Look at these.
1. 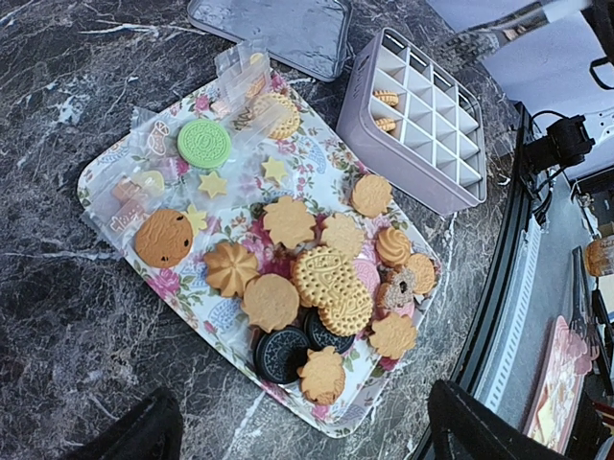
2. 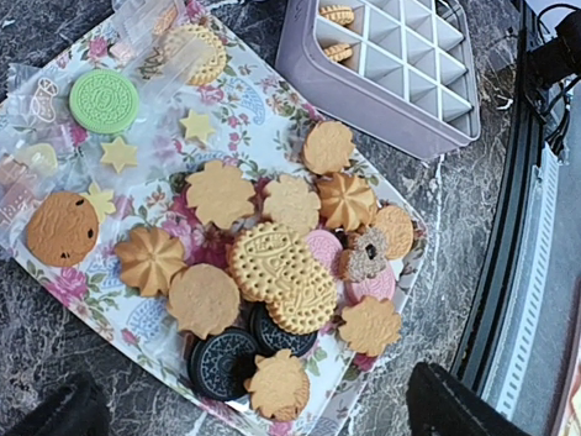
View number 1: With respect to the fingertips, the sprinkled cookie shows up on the left side of the frame.
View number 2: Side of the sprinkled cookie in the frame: left.
